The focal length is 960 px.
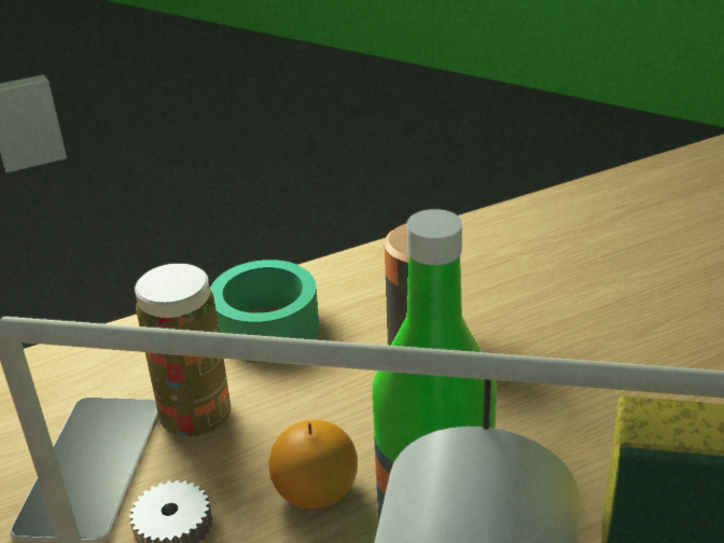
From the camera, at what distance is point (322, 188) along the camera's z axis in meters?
2.601

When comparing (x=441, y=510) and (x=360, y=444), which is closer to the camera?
(x=441, y=510)

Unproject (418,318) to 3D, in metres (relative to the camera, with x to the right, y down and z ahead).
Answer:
(0.032, 0.026, 0.538)

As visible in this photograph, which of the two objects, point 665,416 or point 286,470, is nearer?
point 665,416

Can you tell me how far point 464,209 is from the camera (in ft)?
8.128

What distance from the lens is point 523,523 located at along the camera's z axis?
39.3cm

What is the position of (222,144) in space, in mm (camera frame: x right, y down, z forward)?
(-409, -372, 2840)

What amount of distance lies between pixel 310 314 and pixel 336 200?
1651 millimetres

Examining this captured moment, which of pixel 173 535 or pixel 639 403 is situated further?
pixel 173 535

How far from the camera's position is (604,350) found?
89.3 centimetres

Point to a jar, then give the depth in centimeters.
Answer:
[183, 378], 78.0 centimeters

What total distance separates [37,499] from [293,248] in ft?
5.296

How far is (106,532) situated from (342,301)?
1.129ft

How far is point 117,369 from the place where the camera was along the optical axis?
903mm

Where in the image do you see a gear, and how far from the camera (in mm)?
(171,514), 744 mm

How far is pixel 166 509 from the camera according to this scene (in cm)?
73.9

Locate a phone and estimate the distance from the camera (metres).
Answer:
(92, 468), 0.786 metres

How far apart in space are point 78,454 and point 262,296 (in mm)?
247

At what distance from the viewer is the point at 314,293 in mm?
907

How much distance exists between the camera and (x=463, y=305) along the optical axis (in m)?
0.962
